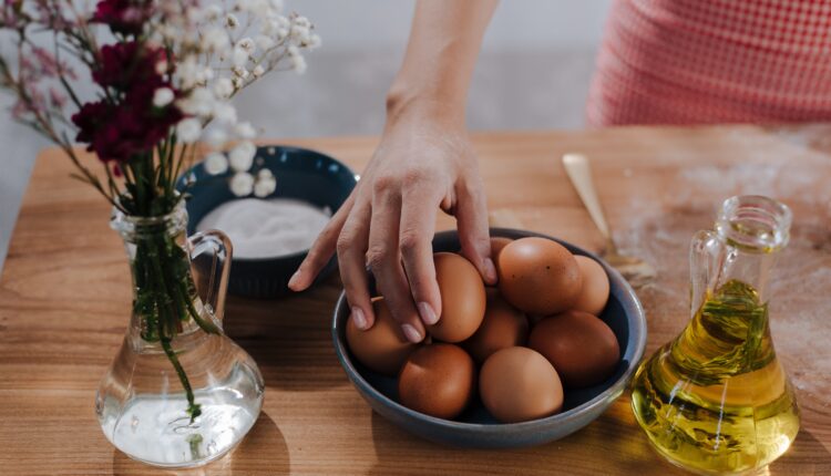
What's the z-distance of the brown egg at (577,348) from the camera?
29.0in.

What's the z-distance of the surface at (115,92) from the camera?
23.1in.

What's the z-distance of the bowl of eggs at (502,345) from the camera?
29.5in.

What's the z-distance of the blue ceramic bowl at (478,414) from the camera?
29.3in.

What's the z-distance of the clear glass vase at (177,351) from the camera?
27.3in.

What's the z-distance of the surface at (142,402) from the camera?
27.8in.

